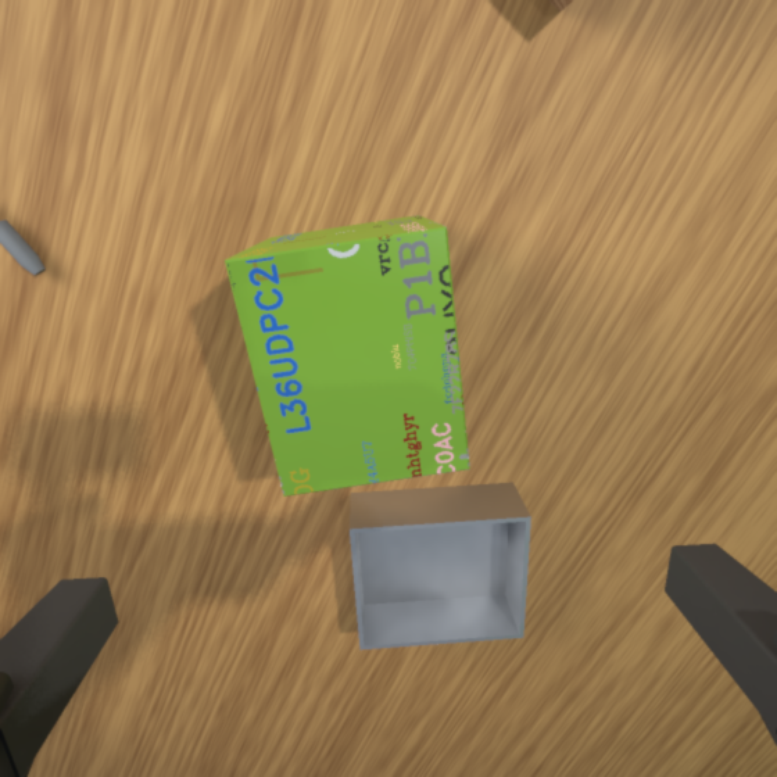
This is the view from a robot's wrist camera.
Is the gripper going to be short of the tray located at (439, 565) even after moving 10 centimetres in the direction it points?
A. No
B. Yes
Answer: B
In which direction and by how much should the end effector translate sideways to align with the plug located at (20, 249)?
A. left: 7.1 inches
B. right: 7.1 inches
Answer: A
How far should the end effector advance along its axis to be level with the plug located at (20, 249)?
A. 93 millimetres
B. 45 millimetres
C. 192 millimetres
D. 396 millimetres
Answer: C
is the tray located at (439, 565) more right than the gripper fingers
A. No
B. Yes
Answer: B
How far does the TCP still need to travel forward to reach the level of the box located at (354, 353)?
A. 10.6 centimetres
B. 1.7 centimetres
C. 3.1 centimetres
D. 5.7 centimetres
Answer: A
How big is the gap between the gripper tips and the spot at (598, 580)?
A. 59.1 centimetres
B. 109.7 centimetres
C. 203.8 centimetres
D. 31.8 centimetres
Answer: D
